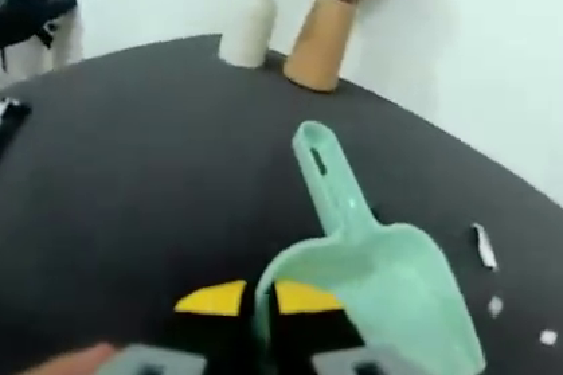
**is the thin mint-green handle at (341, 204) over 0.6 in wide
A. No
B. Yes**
B

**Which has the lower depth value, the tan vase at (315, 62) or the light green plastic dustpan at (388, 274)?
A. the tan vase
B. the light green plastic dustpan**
B

